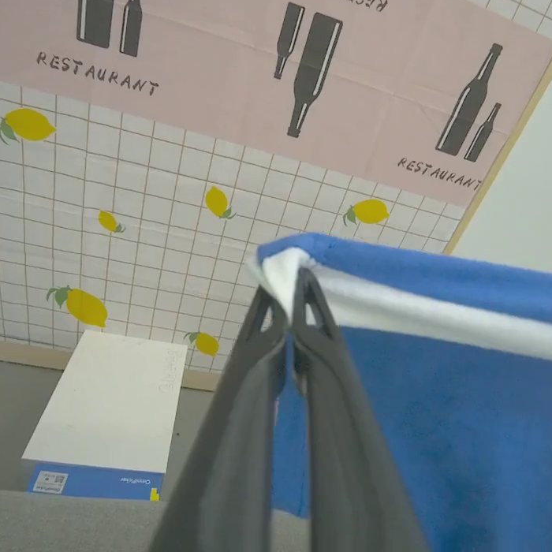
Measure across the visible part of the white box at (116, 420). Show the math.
Real size ≈ 21.6 cm
Opposite edges: (45, 408), (173, 430)
Size in the image = √((173 - 45)² + (430 - 408)²) = 130 px
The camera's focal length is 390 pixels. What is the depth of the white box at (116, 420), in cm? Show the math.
Depth = focal length × real size / size in the image = 390 × 21.6 / 130 = 64.8 cm
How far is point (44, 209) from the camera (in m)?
0.66
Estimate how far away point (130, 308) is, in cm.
78.3
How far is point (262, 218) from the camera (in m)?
0.70
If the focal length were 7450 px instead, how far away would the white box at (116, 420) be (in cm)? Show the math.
Depth = focal length × real size / size in the image = 7450 × 21.6 / 130 = 1237.8 cm
